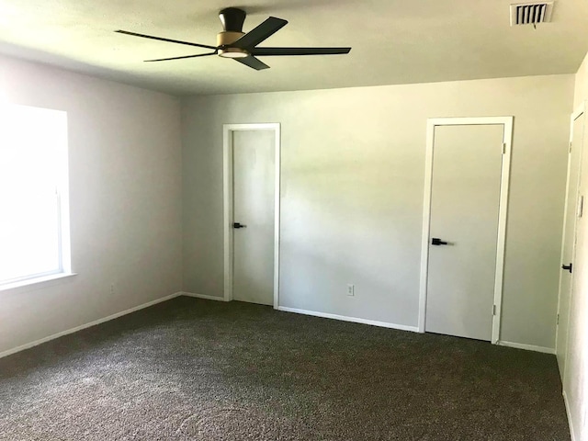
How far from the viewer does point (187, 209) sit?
221 inches

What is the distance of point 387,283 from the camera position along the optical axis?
4.61 metres

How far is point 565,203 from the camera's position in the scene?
12.6ft

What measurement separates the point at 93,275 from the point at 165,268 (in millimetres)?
1040

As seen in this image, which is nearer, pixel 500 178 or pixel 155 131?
pixel 500 178

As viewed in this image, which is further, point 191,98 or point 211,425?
point 191,98

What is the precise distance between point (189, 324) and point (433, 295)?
7.79 feet

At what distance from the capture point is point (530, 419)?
9.53 feet

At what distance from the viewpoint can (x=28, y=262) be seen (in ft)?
13.3

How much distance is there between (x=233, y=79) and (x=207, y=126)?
116cm

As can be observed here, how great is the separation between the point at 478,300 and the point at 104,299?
3604 mm

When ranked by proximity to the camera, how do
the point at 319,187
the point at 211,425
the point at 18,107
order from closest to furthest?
the point at 211,425 < the point at 18,107 < the point at 319,187

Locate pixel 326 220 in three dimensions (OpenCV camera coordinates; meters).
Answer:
(0.34, 0.00, 4.83)

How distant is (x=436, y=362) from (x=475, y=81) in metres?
2.43

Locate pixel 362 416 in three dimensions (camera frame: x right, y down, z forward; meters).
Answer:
(0.42, 1.22, 2.89)

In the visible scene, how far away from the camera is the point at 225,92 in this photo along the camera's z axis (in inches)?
200

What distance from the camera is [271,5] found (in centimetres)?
237

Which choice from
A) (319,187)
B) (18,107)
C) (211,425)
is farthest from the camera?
(319,187)

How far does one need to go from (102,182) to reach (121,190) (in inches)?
10.5

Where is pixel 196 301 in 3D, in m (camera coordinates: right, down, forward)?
(-1.14, 0.95, 5.43)

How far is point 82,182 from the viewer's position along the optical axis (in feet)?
14.3

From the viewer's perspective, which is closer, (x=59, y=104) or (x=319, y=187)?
(x=59, y=104)

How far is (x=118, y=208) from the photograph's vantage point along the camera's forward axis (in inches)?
188
